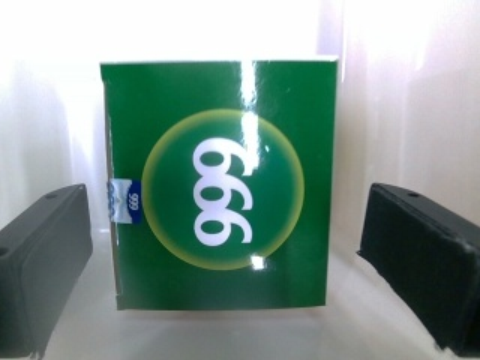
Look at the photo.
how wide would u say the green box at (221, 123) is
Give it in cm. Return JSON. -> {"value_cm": 7.2}
